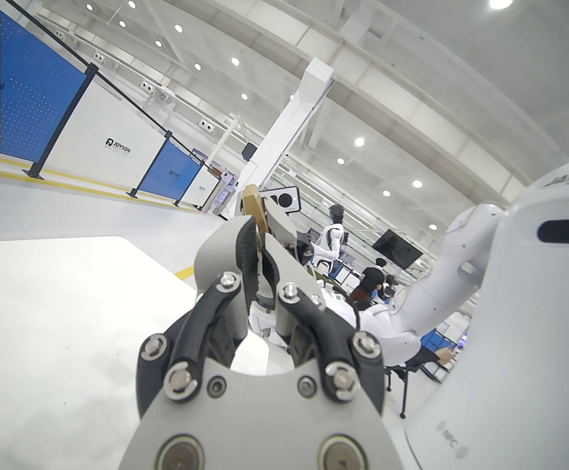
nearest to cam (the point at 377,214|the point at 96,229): the point at 96,229
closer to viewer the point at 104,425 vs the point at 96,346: the point at 104,425
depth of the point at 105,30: 5.4 m
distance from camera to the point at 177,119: 5.8 m
